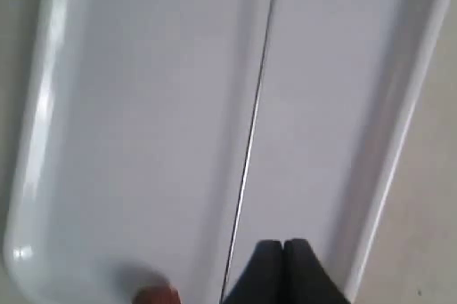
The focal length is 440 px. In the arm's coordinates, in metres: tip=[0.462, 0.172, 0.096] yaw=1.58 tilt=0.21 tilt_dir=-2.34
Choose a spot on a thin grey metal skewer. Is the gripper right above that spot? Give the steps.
Thin grey metal skewer: pixel (235, 230)
Spot straight below the gripper: (309, 173)
Offset right in the image: about -0.038 m
Offset up in the image: about -0.034 m
Image right, in the arm's axes = (cos(yaw), sin(yaw)) = (cos(1.58), sin(1.58)) = (-0.009, 1.000)
Image up, in the arm's axes = (-sin(yaw), cos(yaw)) = (-1.000, -0.009)
Move = offset right * image right + offset up * image up = -0.038 * (-0.009, 1.000) + (-0.034) * (-1.000, -0.009) = (0.034, -0.038) m
Goal = tip + move = (0.462, 0.172) + (0.034, -0.038) = (0.496, 0.134) m
Distance to move = sqrt(0.034^2 + (-0.038)^2) = 0.051 m
Lined up (within 0.02 m)? 0.051 >= 0.02, so no
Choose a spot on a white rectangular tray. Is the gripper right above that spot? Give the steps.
White rectangular tray: pixel (146, 65)
Spot straight below the gripper: (309, 173)
Offset right in the image: about -0.086 m
Offset up in the image: about 0.052 m
Image right, in the arm's axes = (cos(yaw), sin(yaw)) = (cos(1.58), sin(1.58)) = (-0.009, 1.000)
Image up, in the arm's axes = (-sin(yaw), cos(yaw)) = (-1.000, -0.009)
Move = offset right * image right + offset up * image up = -0.086 * (-0.009, 1.000) + 0.052 * (-1.000, -0.009) = (-0.051, -0.086) m
Goal = tip + move = (0.462, 0.172) + (-0.051, -0.086) = (0.411, 0.086) m
Distance to move = sqrt((-0.051)^2 + (-0.086)^2) = 0.100 m
Lined up (within 0.02 m)? 0.100 >= 0.02, so no
